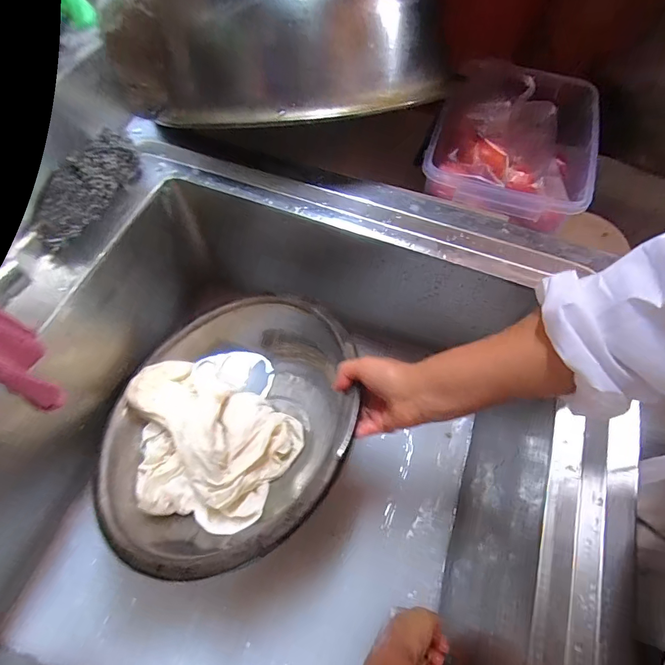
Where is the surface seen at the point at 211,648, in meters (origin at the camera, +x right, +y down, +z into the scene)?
(-0.148, 0.386, 0.487)

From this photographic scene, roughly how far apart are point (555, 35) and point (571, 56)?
81mm

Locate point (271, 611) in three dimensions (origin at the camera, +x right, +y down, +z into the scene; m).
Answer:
(-0.079, 0.362, 0.515)

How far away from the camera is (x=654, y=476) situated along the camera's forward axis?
1.576 feet

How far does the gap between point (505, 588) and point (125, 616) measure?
0.474 meters

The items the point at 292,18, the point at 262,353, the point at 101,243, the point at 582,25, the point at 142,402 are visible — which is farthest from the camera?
the point at 582,25

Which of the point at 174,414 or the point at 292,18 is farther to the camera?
the point at 174,414

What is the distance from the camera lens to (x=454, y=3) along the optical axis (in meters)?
0.906

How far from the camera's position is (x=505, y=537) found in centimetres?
50.7

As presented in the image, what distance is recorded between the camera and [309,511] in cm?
36.3

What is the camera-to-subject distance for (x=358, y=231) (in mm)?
476

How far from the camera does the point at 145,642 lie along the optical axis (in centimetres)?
48.7

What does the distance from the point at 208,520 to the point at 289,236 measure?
1.223ft

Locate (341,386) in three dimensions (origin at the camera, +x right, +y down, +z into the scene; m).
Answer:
(0.009, 0.057, 0.421)

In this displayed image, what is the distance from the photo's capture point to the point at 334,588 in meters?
0.531

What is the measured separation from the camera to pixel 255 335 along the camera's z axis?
60.6 centimetres

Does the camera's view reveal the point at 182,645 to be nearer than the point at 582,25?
Yes

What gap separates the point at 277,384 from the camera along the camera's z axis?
0.617m

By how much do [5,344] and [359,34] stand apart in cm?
43.8

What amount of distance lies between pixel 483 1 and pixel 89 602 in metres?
1.313

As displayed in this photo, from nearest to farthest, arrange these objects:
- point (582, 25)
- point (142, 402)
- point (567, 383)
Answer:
point (567, 383), point (142, 402), point (582, 25)

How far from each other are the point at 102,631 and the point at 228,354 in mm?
380

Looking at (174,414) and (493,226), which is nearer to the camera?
(493,226)
